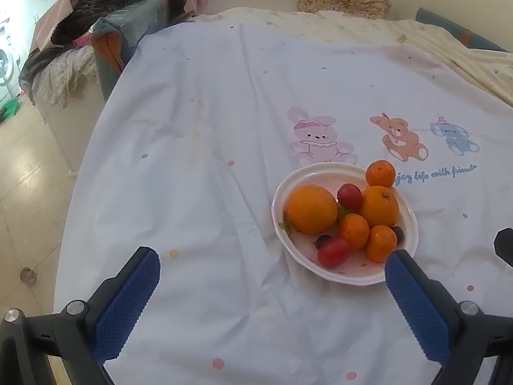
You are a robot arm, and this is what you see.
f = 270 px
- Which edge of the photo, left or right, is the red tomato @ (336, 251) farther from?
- left
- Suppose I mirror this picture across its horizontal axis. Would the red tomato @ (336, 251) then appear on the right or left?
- right
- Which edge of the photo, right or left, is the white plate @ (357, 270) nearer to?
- right
